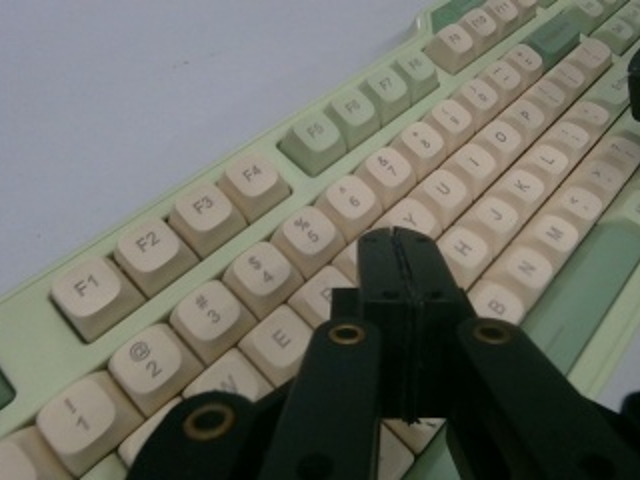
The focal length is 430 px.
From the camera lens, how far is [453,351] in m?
0.07

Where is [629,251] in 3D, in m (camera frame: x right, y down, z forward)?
(0.106, 0.004, 0.142)

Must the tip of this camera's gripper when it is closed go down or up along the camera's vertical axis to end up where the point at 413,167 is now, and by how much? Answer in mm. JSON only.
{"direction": "up", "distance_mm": 33}

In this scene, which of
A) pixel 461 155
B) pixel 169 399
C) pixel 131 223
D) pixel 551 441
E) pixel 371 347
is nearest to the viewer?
pixel 551 441

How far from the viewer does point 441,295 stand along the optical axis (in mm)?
75

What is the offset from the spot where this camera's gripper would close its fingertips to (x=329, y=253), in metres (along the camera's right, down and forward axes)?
(-0.014, -0.002, 0.023)

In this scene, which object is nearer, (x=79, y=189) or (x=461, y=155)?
(x=461, y=155)

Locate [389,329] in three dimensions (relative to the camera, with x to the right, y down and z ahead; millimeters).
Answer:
(12, 15, 75)

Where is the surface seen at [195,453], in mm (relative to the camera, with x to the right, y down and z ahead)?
(-15, 26, 53)

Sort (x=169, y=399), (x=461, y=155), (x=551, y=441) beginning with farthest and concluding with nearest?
(x=461, y=155) > (x=169, y=399) > (x=551, y=441)

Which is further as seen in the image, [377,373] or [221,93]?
[221,93]

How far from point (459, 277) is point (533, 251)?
0.03 meters

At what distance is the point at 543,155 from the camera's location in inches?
6.32

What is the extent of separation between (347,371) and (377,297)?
18 mm

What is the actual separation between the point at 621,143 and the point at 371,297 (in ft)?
0.50

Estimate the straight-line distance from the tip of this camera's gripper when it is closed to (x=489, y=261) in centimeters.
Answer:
4.7

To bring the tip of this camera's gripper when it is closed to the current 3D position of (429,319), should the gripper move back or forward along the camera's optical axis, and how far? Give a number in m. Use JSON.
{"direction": "back", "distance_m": 0.038}

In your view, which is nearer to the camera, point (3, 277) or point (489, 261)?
point (489, 261)

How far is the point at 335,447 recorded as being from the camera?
0.161 feet

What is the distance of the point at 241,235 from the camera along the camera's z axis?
0.14 meters

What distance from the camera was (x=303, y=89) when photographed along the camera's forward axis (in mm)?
220

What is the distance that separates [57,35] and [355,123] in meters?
0.18

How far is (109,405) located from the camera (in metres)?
0.11

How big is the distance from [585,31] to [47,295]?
25.7 cm

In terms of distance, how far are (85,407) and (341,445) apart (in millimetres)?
83

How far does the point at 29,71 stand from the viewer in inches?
8.66

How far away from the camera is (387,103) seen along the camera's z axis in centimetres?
16.3
